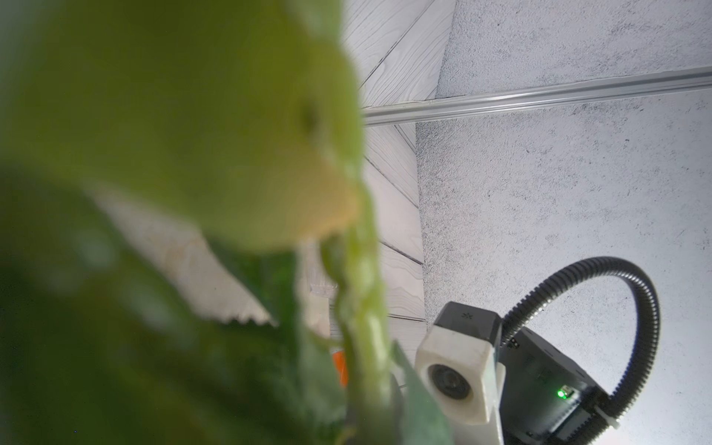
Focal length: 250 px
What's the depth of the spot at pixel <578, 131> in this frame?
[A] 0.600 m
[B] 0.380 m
[A]

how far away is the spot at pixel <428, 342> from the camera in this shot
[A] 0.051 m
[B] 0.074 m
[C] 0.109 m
[C]

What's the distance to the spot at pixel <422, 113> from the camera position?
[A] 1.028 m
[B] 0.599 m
[B]

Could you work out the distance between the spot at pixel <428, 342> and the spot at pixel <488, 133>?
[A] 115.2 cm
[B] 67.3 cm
[B]

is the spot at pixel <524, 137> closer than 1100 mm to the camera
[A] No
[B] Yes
[B]

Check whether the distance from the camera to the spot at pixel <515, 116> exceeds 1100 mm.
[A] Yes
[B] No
[B]

